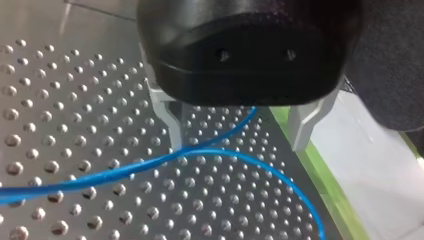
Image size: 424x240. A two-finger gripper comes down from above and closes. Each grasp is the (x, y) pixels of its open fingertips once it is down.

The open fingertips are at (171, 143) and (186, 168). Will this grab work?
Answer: Yes

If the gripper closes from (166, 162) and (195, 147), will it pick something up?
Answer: No

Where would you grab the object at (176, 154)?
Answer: [[214, 132], [226, 149]]

